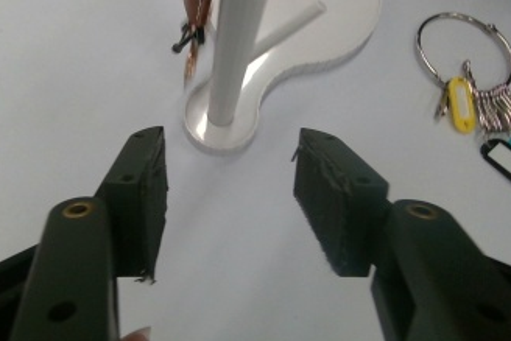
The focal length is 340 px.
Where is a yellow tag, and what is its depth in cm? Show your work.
Location: (461, 97)
Opposite edges: (457, 76), (465, 132)
Span in pixels = √((465 − 457)² + (132 − 76)²) = 57 px
Physical span ≈ 4.7 cm
Depth = focal length × physical span ÷ span in pixels = 340 × 4.7 ÷ 57 = 28.0 cm
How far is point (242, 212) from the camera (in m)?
0.252
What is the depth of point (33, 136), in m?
0.259
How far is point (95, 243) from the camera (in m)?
0.065
